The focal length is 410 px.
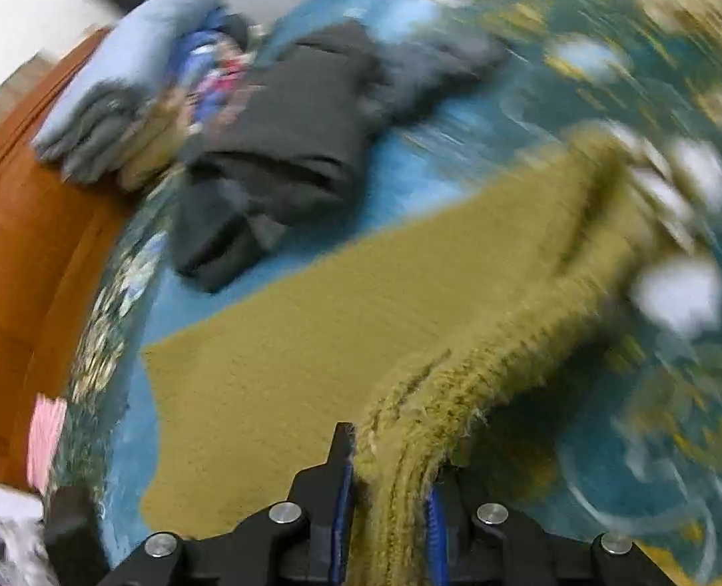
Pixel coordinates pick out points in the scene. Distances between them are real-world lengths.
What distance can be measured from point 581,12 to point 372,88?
0.808 feet

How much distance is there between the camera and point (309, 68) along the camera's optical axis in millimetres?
378

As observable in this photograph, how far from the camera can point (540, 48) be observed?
32.0cm

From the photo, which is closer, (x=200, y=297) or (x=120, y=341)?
(x=200, y=297)

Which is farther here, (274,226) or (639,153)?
(274,226)

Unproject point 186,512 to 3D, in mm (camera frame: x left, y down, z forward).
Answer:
(151, 182, 288)

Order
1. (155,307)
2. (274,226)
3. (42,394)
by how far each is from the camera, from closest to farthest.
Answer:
1. (274,226)
2. (155,307)
3. (42,394)

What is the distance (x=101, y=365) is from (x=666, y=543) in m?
0.88

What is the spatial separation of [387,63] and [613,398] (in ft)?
1.35

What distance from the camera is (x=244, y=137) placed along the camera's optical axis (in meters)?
0.34

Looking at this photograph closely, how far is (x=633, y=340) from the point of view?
16.6cm

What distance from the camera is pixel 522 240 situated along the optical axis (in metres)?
0.21

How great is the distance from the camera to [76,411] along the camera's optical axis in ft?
2.26

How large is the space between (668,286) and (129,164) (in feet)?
4.24

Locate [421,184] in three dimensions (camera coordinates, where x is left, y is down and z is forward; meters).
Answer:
(-0.049, -0.089, 0.325)

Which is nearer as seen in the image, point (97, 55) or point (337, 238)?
point (337, 238)

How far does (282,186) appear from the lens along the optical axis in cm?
34.0

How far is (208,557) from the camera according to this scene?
66mm

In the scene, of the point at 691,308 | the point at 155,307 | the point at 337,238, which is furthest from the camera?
the point at 155,307

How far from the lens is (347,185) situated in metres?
0.33

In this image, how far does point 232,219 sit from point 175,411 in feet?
0.69

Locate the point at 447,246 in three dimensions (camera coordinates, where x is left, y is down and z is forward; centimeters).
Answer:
(-5.3, -2.9, 24.7)

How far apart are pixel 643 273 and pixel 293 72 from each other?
1.211 ft
